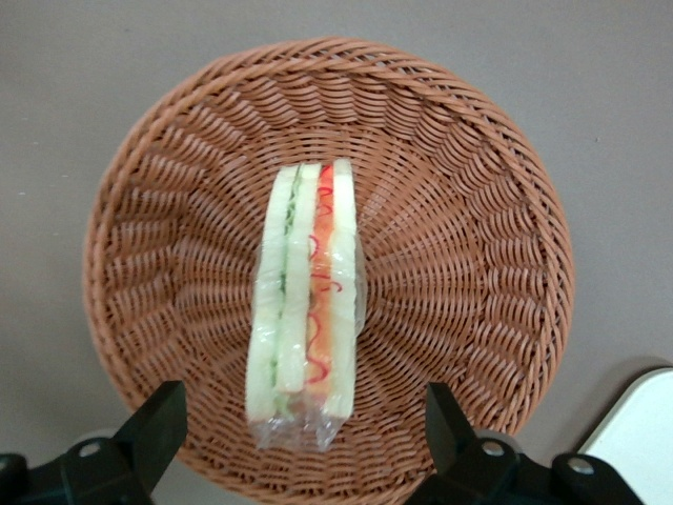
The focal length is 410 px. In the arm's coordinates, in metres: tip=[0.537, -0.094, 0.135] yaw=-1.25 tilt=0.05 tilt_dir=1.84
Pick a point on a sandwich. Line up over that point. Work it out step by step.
Sandwich: pixel (305, 300)
Where the gripper would land: (312, 374)
Error right in the image ≈ -0.005 m
Error up in the image ≈ 0.027 m
Image right, in the arm's axes = (cos(yaw), sin(yaw)) = (cos(-1.25), sin(-1.25)) = (0.315, -0.949)
Image up, in the arm's axes = (-sin(yaw), cos(yaw)) = (0.949, 0.315)
Move = error right * image right + error up * image up = -0.005 * (0.315, -0.949) + 0.027 * (0.949, 0.315) = (0.024, 0.013) m
Target = tip + move = (0.537, -0.094) + (0.024, 0.013) = (0.561, -0.081) m
Length of the move = sqrt(0.024^2 + 0.013^2) = 0.027 m
Already lined up (within 0.02 m)? 0.027 >= 0.02, so no
